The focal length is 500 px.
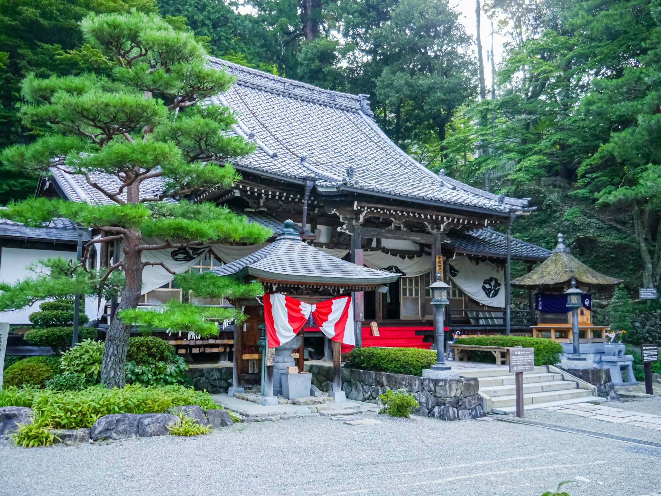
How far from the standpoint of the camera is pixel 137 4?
59.8 ft

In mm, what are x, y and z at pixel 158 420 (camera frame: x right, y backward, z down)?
(-2245, -6512, 2254)

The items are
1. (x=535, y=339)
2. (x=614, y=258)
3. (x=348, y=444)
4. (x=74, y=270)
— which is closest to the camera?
(x=348, y=444)

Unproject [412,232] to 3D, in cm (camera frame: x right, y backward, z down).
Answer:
(205, -1251, -39)

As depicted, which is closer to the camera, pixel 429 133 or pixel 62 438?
pixel 62 438

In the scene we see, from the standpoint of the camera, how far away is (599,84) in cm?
1496

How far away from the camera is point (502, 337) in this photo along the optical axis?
457 inches

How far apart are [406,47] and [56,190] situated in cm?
1795

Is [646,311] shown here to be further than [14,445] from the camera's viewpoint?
Yes

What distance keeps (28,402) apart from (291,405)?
13.0 feet

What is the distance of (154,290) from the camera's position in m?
10.9

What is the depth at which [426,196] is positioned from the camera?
38.4 ft

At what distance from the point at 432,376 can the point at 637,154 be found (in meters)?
10.9

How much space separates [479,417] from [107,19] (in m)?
8.56

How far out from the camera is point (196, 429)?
21.5 ft

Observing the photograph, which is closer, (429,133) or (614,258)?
(614,258)

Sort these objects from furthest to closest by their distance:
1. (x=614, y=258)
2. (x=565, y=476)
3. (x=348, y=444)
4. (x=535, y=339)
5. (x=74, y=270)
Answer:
(x=614, y=258) > (x=535, y=339) > (x=74, y=270) > (x=348, y=444) > (x=565, y=476)

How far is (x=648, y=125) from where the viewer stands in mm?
13664

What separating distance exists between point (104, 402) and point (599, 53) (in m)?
18.9

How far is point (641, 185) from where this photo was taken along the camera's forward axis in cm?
1370

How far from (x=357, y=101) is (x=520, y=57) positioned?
24.9ft

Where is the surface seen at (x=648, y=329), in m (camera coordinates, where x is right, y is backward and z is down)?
(10.04, -15.77, 2.56)

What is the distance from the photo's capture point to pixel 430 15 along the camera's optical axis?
24.8m
